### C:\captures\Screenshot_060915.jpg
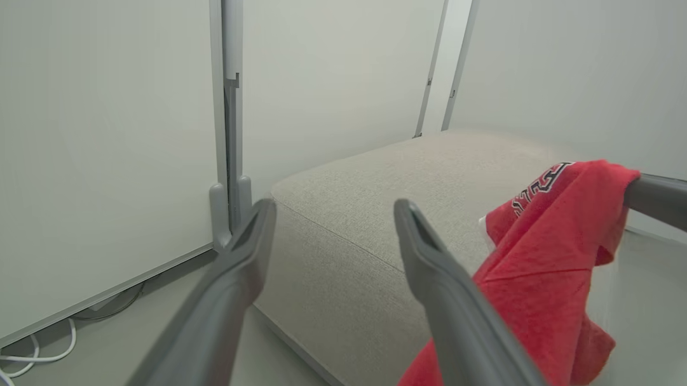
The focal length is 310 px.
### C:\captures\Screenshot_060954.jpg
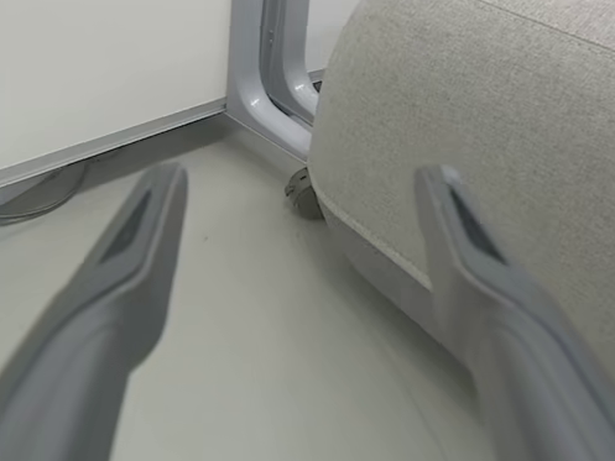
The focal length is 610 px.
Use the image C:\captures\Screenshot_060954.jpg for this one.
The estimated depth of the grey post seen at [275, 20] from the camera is 731 millimetres.
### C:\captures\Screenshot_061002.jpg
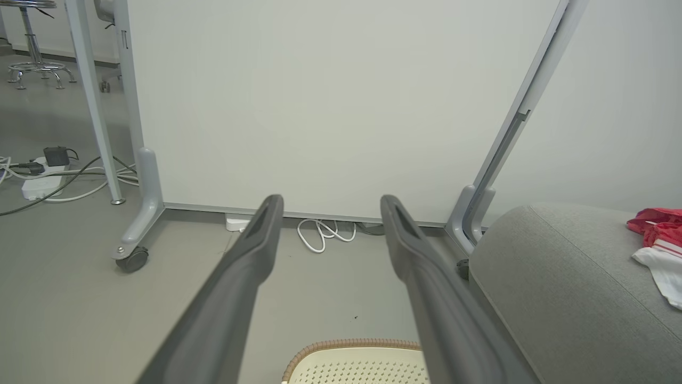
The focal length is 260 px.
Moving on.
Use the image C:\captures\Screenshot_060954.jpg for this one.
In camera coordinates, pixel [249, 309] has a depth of 604 millimetres.
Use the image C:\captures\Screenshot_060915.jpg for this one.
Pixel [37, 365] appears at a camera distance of 551 millimetres.
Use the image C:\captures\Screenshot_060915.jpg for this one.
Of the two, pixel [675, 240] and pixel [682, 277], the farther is pixel [675, 240].
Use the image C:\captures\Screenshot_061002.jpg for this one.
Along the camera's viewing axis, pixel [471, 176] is 833 millimetres out.
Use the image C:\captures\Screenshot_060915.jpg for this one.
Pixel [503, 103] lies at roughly 1288 millimetres from the camera.
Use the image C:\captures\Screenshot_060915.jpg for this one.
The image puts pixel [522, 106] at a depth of 1241 millimetres.
